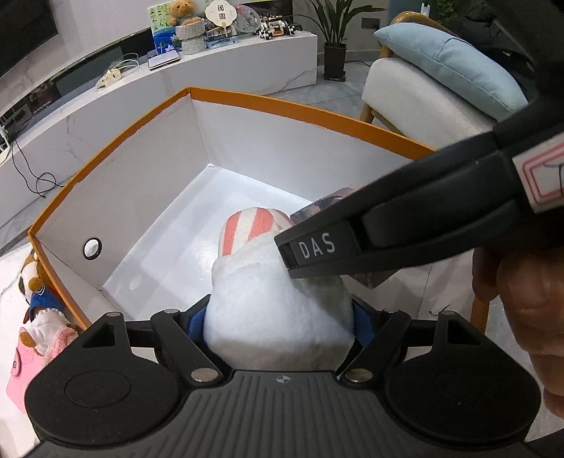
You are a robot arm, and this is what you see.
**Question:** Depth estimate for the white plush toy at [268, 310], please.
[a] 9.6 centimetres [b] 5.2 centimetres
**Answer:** a

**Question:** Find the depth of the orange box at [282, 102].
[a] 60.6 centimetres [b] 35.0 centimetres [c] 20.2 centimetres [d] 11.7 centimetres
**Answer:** c

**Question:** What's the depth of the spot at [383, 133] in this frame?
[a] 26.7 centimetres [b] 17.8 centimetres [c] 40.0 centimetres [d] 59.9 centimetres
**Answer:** b

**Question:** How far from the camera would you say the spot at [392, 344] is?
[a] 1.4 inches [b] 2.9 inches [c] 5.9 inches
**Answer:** b

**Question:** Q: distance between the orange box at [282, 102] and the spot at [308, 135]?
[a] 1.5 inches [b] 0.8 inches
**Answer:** a

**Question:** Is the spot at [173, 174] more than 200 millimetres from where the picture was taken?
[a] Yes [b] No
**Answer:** a

